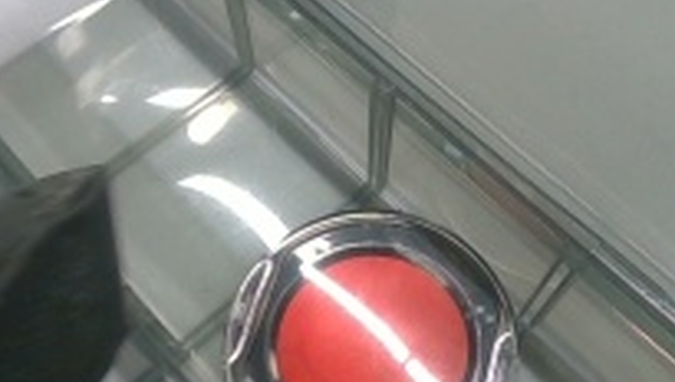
Q: What's the distance to the point at 110,70 from the camera position?
A: 7.7 in
Q: What is the distance between the point at 44,225 and the point at 215,34, measured point to point?
A: 5.2 in
Q: What's the straight distance from the point at 110,70 over to the point at 245,77?
A: 1.4 in
